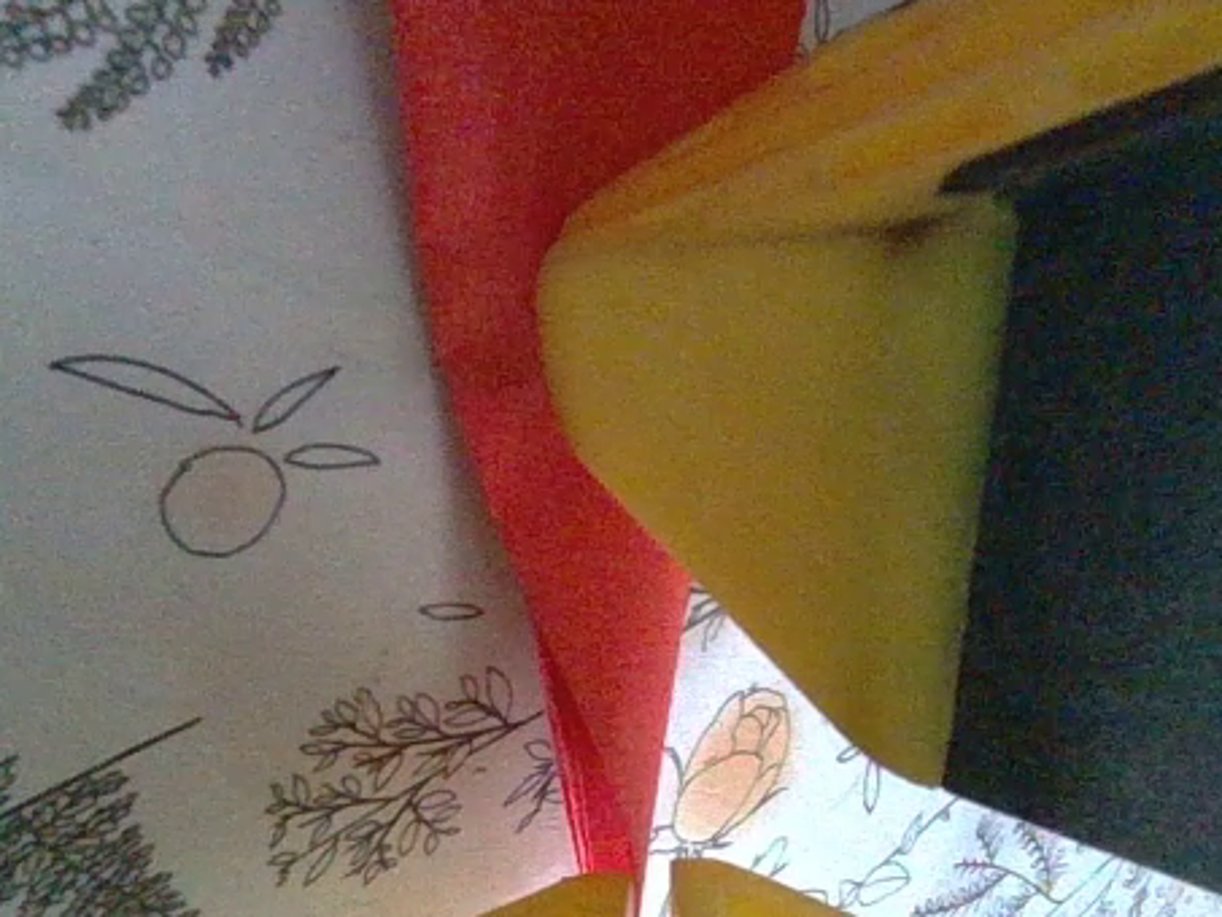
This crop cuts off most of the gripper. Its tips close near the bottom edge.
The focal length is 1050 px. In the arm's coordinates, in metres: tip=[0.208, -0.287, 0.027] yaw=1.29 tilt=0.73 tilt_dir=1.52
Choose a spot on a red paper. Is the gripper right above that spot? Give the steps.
Red paper: at (581, 22)
Where the gripper would land: (588, 867)
Offset right in the picture ≈ 0.001 m
Offset up in the picture ≈ 0.074 m
Picture right, in the arm's axes = (cos(yaw), sin(yaw)) = (cos(1.29), sin(1.29)) = (0.277, 0.961)
Picture up, in the arm's axes = (-sin(yaw), cos(yaw)) = (-0.961, 0.277)
Move = offset right × picture right + offset up × picture up = 0.001 × (0.277, 0.961) + 0.074 × (-0.961, 0.277) = (-0.071, 0.021) m
New position = tip + move = (0.208, -0.287) + (-0.071, 0.021) = (0.137, -0.266) m
Length of the move = √((-0.071)² + 0.021²) = 0.074 m
Lined up (within 0.02 m)? 0.074 ≥ 0.02, so no
